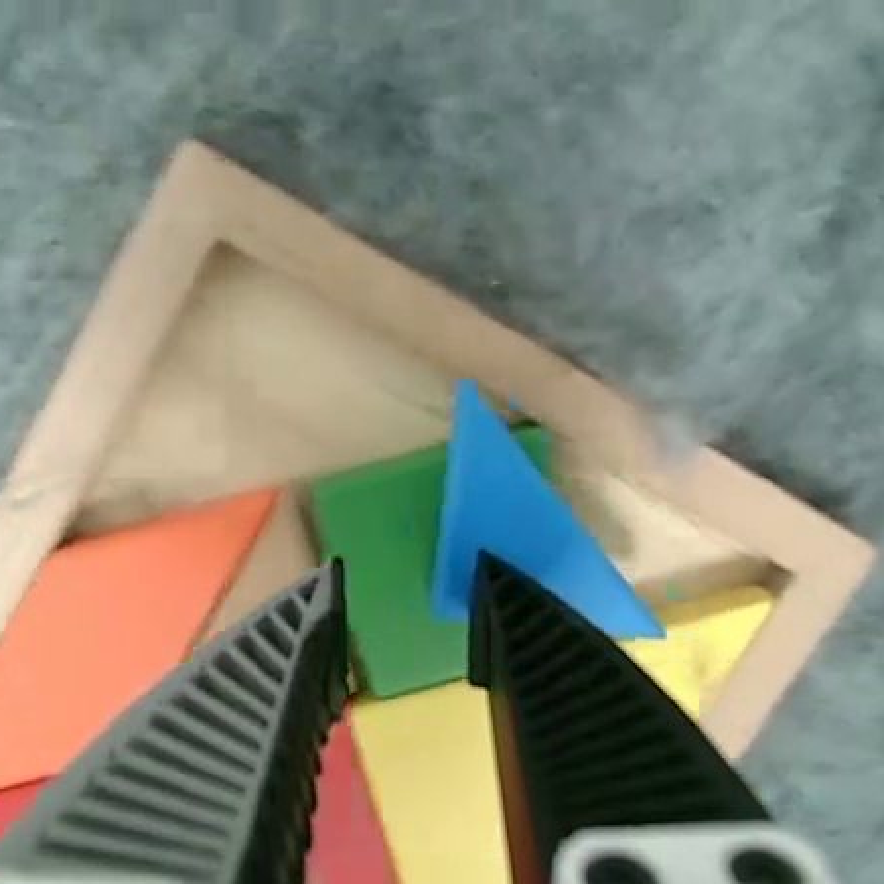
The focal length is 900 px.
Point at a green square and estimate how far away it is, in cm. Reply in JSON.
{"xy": [377, 512], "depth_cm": 13.1}
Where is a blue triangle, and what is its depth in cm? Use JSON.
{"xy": [500, 508], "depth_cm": 12.8}
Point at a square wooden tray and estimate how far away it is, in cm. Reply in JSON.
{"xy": [255, 350], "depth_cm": 13.2}
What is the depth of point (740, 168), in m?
0.13
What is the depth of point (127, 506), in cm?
13.7
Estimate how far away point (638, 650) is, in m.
0.14
